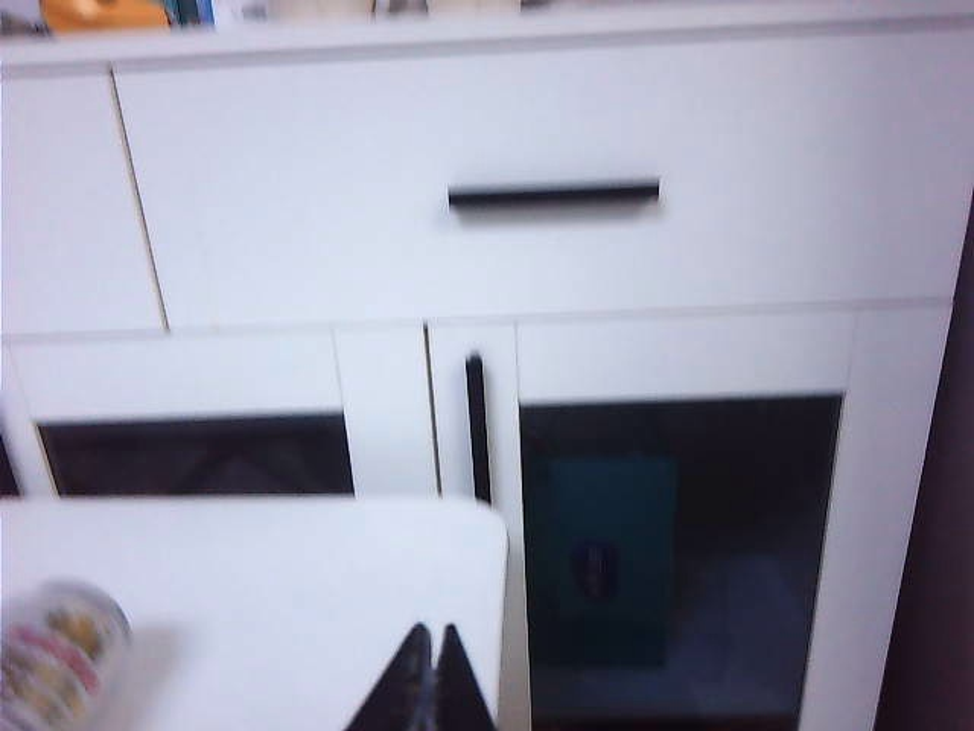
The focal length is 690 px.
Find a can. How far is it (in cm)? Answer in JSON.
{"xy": [66, 632], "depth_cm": 30.9}
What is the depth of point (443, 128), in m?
0.488
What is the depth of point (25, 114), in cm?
48.8
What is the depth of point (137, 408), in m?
0.570
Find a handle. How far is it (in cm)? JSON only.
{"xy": [627, 191], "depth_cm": 48.9}
